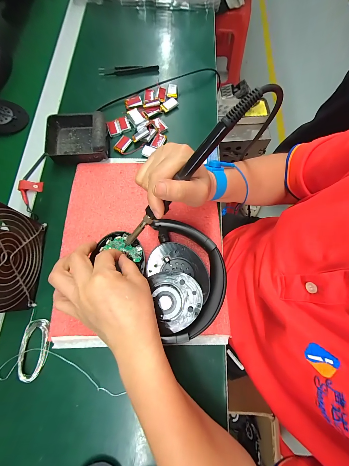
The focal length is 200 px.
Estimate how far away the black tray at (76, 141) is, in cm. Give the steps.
Edge pixels: (45, 138), (108, 138)
Actual span ≈ 10.6 cm
Span in the image = 108 - 45 = 63 px
Distance = focal length · actual span / span in the image = 200 · 10.6 / 63 = 33.7 cm
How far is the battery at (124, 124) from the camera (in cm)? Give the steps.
Edge pixels: (121, 116), (127, 132)
Actual span ≈ 2.9 cm
Span in the image = √((127 - 121)² + (132 - 116)²) = 17 px
Distance = focal length · actual span / span in the image = 200 · 2.9 / 17 = 34.1 cm
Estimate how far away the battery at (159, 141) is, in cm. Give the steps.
Edge pixels: (164, 134), (155, 148)
Actual span ≈ 2.9 cm
Span in the image = √((164 - 155)² + (148 - 134)²) = 17 px
Distance = focal length · actual span / span in the image = 200 · 2.9 / 17 = 34.1 cm
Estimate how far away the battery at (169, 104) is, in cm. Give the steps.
Edge pixels: (161, 110), (176, 100)
Actual span ≈ 3.4 cm
Span in the image = √((176 - 161)² + (110 - 100)²) = 18 px
Distance = focal length · actual span / span in the image = 200 · 3.4 / 18 = 37.8 cm
